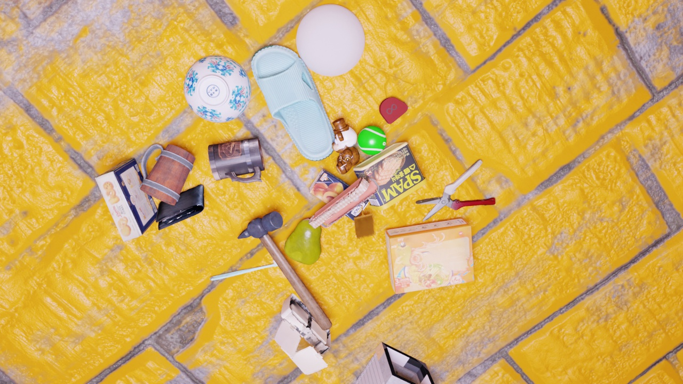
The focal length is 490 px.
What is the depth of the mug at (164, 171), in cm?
105.9
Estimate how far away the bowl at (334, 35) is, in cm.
104.4
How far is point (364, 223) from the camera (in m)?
1.123
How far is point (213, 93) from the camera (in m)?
0.997
